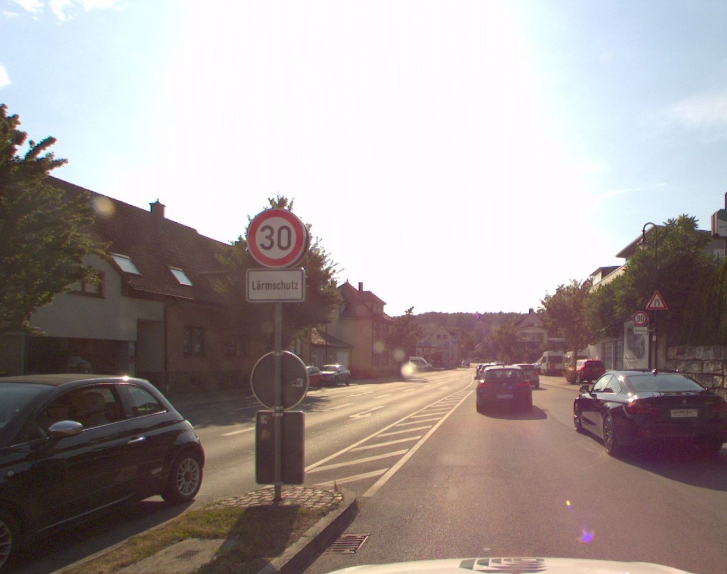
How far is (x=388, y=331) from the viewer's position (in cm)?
5845

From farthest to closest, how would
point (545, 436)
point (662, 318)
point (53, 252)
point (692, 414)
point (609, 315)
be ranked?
point (609, 315) > point (662, 318) > point (53, 252) > point (545, 436) > point (692, 414)

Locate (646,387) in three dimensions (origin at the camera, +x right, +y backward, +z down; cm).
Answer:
(441, -727, 151)

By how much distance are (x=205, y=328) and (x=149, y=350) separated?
3572 millimetres

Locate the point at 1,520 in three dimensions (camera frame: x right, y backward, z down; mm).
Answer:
(-2556, -4383, 1720)

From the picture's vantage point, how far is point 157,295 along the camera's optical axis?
27576mm

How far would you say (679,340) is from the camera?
58.9ft

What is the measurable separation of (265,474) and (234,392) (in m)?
25.5

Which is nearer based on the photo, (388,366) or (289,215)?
(289,215)

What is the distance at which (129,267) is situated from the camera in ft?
94.6

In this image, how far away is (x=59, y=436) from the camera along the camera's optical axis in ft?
18.0

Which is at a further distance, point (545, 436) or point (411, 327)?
point (411, 327)

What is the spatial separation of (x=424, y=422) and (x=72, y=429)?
978cm

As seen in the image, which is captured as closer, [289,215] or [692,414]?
[289,215]

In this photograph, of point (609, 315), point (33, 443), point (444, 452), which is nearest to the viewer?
point (33, 443)

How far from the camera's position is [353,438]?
11281 mm

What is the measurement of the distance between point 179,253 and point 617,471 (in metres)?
31.4

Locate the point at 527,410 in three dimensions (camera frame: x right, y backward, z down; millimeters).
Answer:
(4913, -14770, 3638)

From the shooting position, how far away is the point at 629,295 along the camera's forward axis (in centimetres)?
2124

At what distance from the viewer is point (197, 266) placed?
35026mm

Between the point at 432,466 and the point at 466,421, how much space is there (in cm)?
594

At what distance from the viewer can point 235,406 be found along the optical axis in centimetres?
2263

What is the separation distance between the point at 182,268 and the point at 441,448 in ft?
87.1
